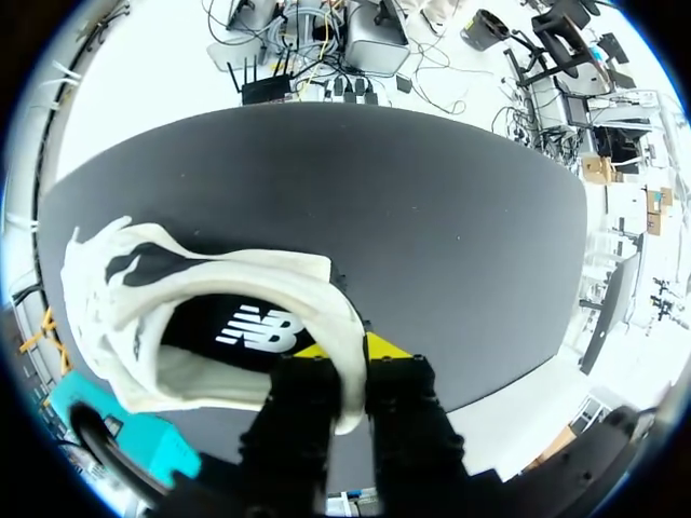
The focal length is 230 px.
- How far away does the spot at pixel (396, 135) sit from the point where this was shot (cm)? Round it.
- Depth: 19 cm.
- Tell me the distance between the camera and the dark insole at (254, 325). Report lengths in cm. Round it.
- The depth is 14 cm.
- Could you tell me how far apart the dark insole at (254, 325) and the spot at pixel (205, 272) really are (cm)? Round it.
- About 6 cm, straight-line.
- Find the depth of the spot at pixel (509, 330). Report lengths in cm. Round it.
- The depth is 26 cm.
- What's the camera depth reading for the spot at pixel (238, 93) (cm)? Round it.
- Somewhere near 71 cm.
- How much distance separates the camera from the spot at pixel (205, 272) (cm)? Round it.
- About 9 cm from the camera.
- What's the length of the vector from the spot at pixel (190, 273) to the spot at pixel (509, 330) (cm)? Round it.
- Close to 37 cm.
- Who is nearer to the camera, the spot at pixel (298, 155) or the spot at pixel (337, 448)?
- Going with the spot at pixel (298, 155).
